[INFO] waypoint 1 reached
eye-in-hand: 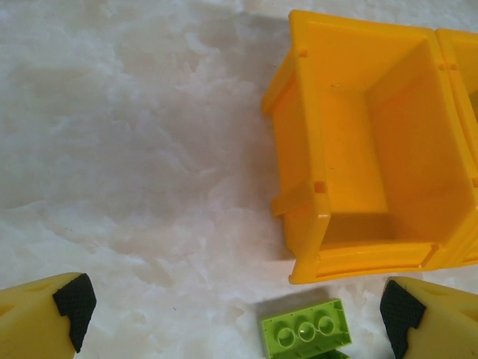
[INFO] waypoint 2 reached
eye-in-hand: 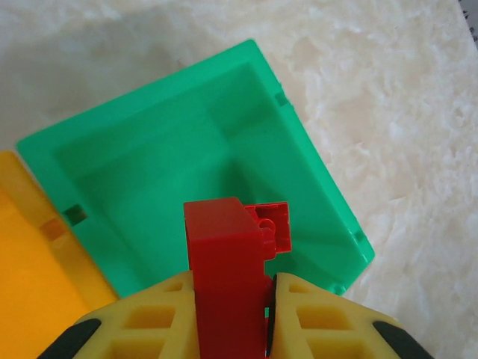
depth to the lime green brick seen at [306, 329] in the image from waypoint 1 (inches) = 8.2
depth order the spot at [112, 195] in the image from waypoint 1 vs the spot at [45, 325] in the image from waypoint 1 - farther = spot at [112, 195] in the image from waypoint 1
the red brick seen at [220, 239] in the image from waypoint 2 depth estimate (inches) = 3.0
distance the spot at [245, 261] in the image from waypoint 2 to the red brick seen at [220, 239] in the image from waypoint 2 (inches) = 0.4
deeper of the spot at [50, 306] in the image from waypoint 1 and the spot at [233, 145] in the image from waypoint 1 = spot at [233, 145] in the image from waypoint 1
